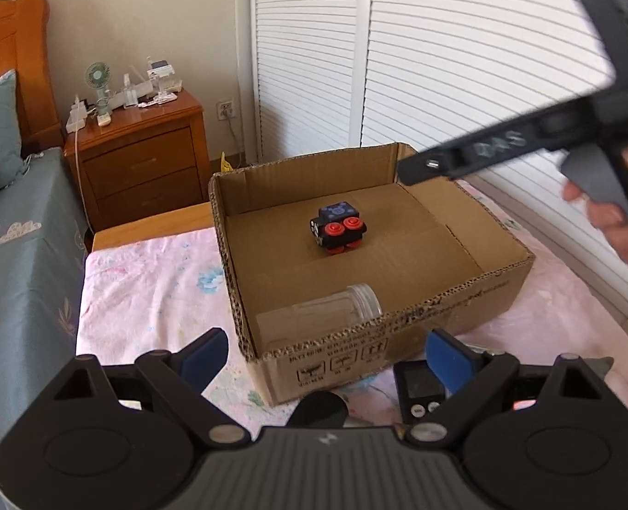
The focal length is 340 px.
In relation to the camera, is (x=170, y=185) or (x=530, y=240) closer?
(x=530, y=240)

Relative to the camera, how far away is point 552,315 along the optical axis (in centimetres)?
29.5

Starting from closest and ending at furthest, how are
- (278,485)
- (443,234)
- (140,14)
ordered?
(278,485), (443,234), (140,14)

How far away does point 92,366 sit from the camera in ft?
0.258

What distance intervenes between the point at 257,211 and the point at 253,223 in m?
0.022

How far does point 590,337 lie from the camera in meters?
0.266

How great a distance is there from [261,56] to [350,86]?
2.057 ft

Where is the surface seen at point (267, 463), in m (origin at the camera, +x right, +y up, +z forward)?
(-0.008, -0.036, 0.051)

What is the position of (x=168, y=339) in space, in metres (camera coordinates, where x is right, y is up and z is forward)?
(-0.135, -0.078, 0.290)

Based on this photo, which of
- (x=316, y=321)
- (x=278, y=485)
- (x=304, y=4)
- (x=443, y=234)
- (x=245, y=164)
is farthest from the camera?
(x=245, y=164)

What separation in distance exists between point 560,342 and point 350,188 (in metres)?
0.315

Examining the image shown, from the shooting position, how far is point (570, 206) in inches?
16.96

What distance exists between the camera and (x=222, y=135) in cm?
147.1

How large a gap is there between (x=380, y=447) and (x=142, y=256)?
1.256 ft

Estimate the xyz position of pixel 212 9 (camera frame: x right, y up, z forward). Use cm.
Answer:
(-42.4, 98.7, 108.3)

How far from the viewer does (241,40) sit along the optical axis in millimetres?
1221

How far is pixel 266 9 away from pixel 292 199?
1.072m

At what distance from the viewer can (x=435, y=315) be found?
23.5 centimetres

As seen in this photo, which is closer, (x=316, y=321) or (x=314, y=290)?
(x=316, y=321)

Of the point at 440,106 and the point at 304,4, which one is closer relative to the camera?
the point at 440,106

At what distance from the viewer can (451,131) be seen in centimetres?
59.4

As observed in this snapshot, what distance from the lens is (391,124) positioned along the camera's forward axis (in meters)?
0.732

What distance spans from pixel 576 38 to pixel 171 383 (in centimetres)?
57.4
